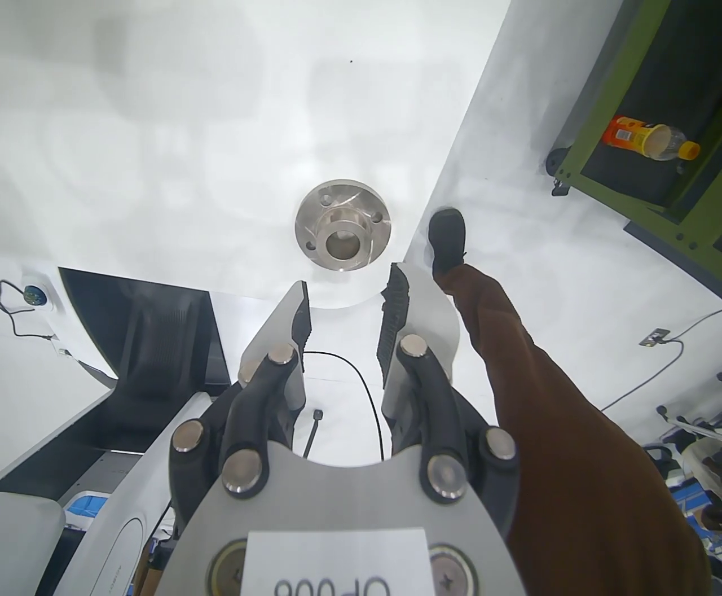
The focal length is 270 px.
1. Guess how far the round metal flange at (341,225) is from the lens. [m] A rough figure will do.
0.14
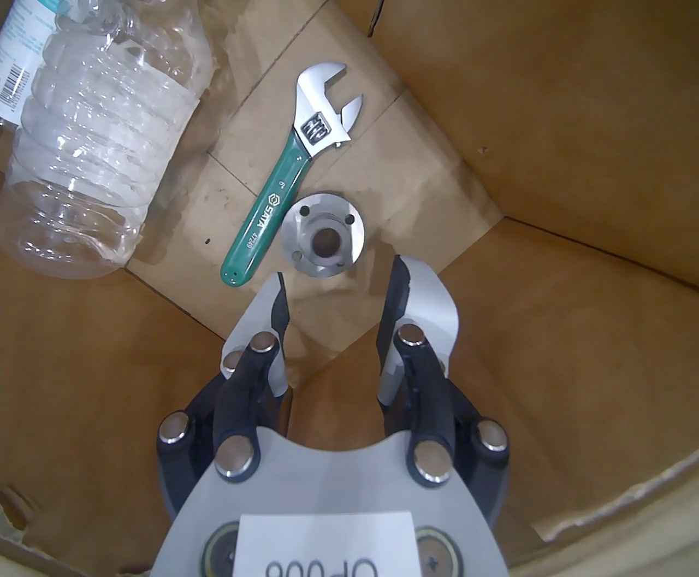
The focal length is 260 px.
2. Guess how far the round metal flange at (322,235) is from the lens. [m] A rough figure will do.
0.17
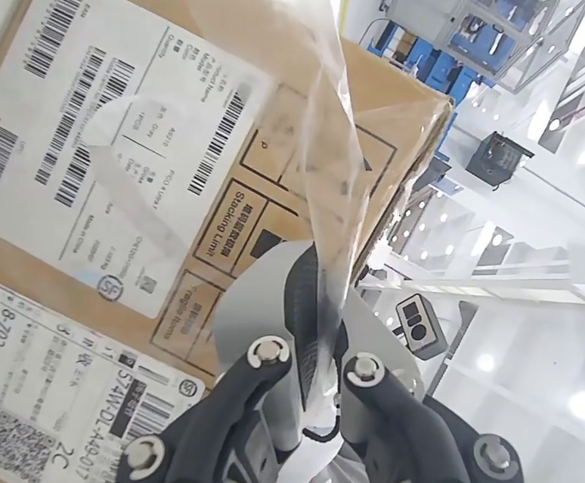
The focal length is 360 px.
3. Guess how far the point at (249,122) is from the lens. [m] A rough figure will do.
0.13
